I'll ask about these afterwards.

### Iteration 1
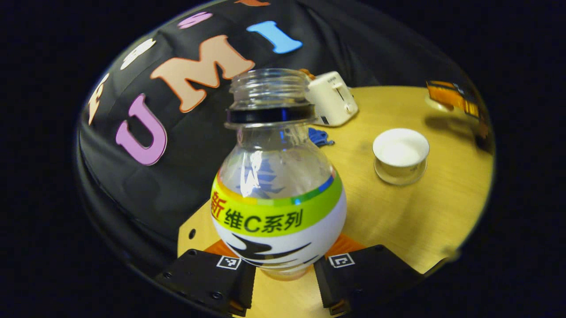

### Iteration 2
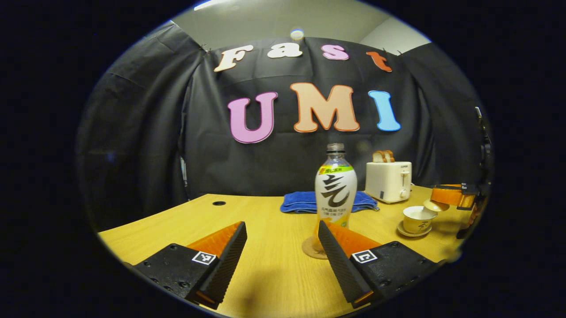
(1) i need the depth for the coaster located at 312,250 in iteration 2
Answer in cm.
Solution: 20.5 cm from the camera.
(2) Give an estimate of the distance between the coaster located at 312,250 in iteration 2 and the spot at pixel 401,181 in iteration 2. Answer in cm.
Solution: The distance is about 46.4 cm.
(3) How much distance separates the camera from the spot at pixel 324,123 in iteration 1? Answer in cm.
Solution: I'd estimate 43.1 cm.
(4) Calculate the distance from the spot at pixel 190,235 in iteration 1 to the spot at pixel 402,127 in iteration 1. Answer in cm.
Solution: They're about 72.0 cm apart.
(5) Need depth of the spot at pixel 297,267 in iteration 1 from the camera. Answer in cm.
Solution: Roughly 6.5 cm.
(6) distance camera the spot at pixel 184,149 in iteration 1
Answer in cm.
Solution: I'd estimate 55.5 cm.
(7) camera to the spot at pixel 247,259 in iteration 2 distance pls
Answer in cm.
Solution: Close to 18.2 cm.
